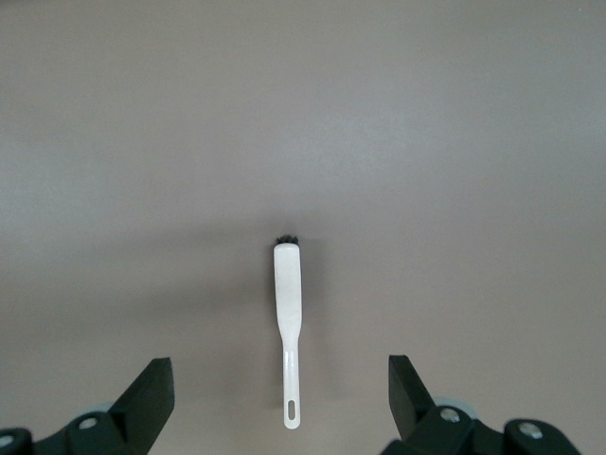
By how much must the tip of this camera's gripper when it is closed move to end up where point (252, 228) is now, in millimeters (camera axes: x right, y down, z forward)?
(-75, -60, 428)

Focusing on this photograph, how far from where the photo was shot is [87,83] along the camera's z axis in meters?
0.556

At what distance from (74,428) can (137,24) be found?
0.603 metres

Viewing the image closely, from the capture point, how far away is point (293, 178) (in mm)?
580

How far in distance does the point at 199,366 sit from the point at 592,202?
2.309ft

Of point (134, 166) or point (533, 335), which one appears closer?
point (134, 166)

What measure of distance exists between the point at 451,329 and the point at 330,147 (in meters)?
0.364

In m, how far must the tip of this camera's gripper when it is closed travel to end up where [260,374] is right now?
0.502

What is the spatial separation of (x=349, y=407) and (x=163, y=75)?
624 mm

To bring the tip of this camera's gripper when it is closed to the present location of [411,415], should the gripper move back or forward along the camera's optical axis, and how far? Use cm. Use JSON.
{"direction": "back", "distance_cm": 4.8}

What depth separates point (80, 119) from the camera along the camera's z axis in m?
0.564

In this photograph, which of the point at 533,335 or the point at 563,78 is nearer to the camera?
the point at 563,78

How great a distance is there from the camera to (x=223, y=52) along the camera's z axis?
0.552m

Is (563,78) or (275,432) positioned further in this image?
(275,432)

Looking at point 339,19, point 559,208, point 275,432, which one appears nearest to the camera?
point 339,19

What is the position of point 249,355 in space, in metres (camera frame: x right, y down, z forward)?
(-0.095, 0.215, 0.620)

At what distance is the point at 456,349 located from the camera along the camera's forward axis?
62.2cm

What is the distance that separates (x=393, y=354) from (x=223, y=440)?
1.096ft

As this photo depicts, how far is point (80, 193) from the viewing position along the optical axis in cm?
57.9

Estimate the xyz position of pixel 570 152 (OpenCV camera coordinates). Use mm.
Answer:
(421, -122, 577)

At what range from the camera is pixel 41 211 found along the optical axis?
58.3cm

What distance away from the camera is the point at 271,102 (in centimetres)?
56.2

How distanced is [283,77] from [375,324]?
423 millimetres

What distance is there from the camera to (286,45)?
55.1 cm

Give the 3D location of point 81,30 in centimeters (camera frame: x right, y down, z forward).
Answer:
(-33.6, -29.8, 54.6)

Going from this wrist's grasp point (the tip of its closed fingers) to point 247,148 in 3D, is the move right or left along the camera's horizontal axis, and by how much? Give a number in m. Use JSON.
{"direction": "left", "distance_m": 0.079}

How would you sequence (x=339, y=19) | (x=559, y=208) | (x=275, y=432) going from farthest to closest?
(x=275, y=432)
(x=559, y=208)
(x=339, y=19)
